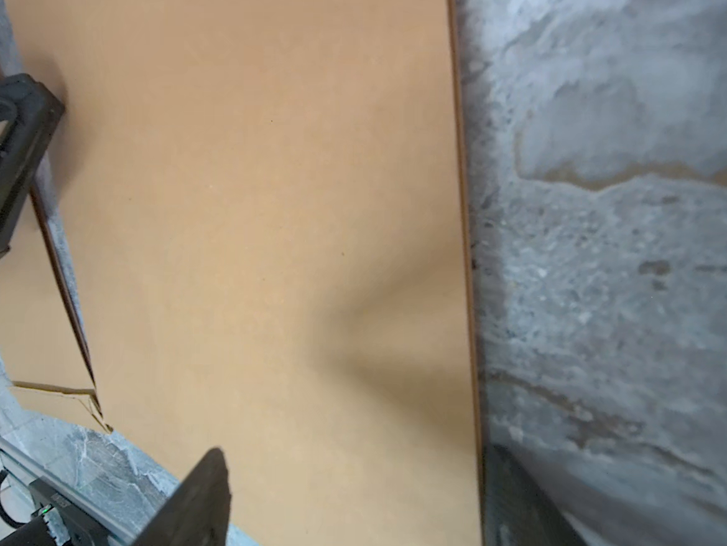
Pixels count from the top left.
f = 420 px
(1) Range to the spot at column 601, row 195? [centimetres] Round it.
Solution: 7 centimetres
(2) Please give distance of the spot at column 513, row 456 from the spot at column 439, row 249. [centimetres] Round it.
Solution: 4 centimetres
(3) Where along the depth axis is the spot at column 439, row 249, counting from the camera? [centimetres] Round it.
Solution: 9 centimetres
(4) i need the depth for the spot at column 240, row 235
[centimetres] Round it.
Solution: 13 centimetres
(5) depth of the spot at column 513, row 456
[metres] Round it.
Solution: 0.09 metres
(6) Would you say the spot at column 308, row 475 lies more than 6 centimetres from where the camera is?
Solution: yep
